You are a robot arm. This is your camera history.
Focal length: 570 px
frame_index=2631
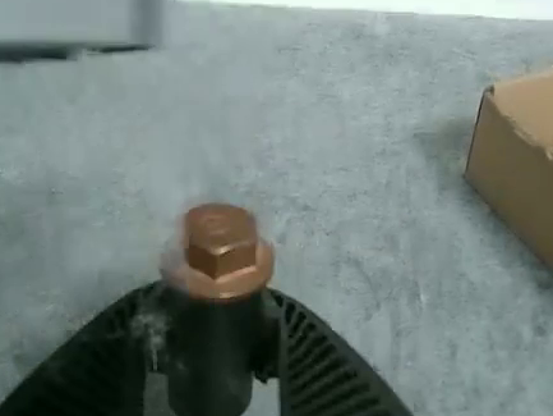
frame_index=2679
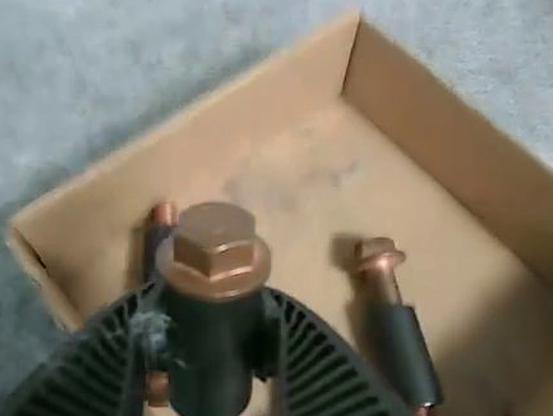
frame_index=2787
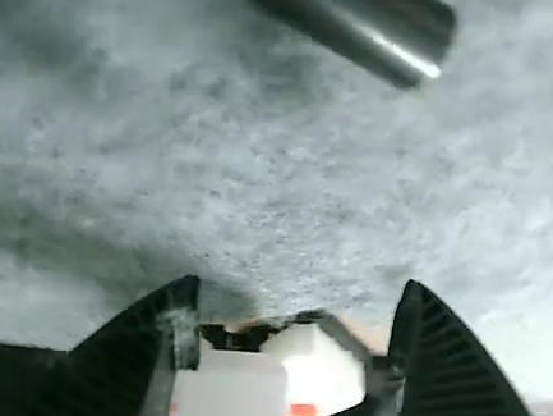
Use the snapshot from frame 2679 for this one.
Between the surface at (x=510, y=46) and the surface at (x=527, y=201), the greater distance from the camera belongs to the surface at (x=510, y=46).
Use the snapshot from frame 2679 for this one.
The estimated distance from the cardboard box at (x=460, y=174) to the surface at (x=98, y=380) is 18.7 cm.
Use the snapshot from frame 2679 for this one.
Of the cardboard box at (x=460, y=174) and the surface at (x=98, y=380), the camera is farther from the cardboard box at (x=460, y=174).
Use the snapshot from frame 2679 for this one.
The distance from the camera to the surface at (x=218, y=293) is 10.1 cm.
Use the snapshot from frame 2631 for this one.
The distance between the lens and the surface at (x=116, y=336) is 10.3 cm.
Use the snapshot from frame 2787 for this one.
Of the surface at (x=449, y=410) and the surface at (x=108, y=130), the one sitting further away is the surface at (x=108, y=130).
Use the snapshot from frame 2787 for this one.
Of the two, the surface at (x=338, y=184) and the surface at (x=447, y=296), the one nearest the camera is the surface at (x=338, y=184).
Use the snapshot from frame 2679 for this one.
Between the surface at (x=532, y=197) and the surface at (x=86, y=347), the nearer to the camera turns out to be the surface at (x=86, y=347).
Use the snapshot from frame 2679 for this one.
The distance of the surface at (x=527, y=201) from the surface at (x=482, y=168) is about 2.0 cm.
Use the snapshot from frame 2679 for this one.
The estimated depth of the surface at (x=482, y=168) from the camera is 23.0 cm.
